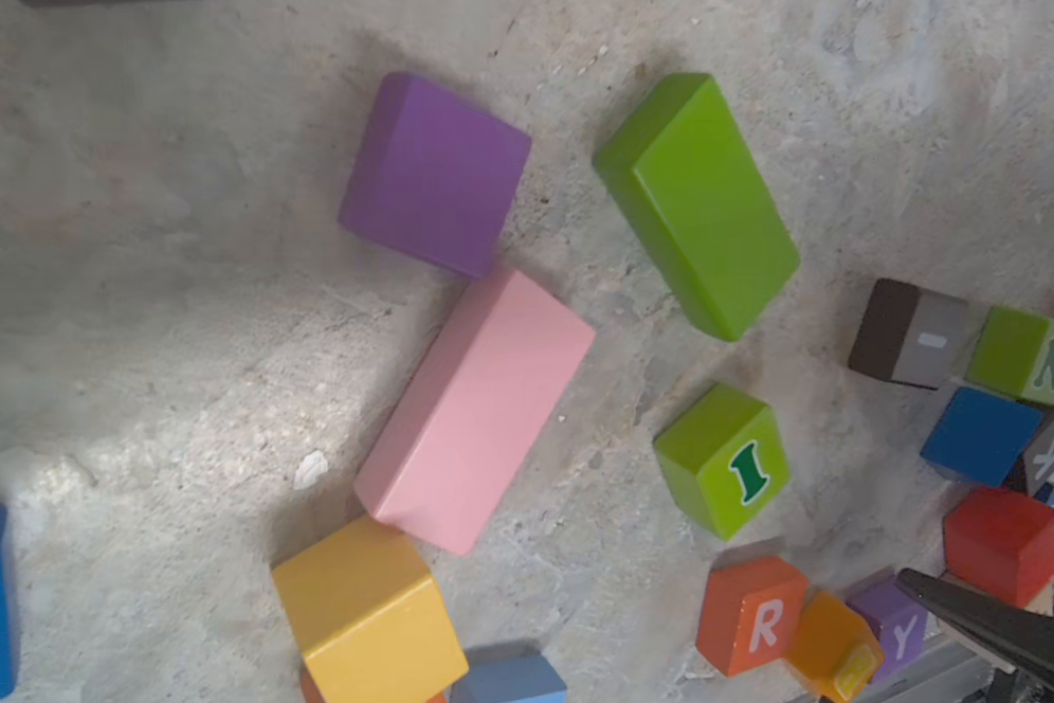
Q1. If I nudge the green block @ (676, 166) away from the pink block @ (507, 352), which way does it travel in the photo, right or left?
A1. right

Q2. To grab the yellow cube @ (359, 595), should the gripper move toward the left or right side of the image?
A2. left

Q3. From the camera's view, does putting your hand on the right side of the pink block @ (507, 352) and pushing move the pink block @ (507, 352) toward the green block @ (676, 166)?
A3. no

